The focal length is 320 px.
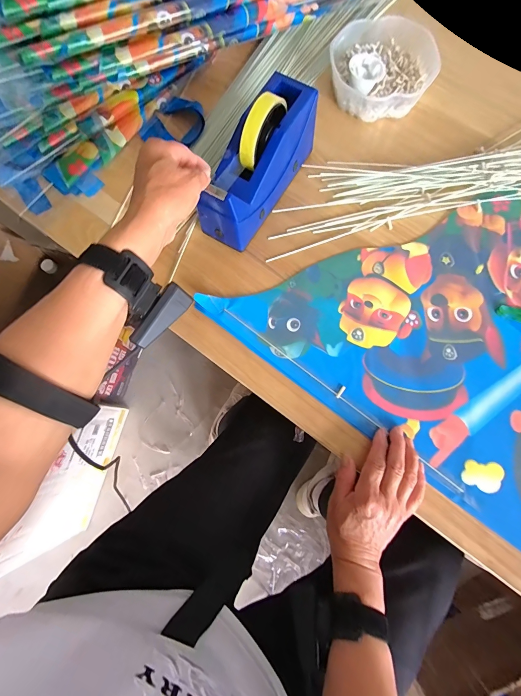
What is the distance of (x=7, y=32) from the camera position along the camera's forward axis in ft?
1.360

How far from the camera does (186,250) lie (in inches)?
17.68

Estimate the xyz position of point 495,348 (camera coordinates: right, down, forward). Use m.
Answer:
(0.301, 0.001, 0.407)

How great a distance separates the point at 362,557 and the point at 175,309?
0.326 m

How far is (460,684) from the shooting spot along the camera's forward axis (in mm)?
407

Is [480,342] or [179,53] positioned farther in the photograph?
[179,53]

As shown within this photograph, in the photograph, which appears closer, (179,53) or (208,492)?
(208,492)

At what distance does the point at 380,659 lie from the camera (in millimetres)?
289

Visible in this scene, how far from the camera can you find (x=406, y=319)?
0.420m

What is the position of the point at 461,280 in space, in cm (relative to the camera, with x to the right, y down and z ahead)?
(27.2, -9.2, 43.0)

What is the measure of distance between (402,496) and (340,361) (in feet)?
0.546

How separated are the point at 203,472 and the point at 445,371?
1.091 feet

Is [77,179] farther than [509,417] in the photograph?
Yes

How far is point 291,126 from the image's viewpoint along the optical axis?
384 millimetres

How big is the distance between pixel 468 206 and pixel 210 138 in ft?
1.283

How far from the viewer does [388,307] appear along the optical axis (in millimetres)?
427

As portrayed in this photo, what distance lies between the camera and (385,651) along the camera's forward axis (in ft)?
0.983

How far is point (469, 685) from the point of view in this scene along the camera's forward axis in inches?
15.76

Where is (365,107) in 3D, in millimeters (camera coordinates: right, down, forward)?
(158, -361, 478)

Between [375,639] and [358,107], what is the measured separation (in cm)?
66.4

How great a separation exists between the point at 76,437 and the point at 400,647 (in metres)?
0.660
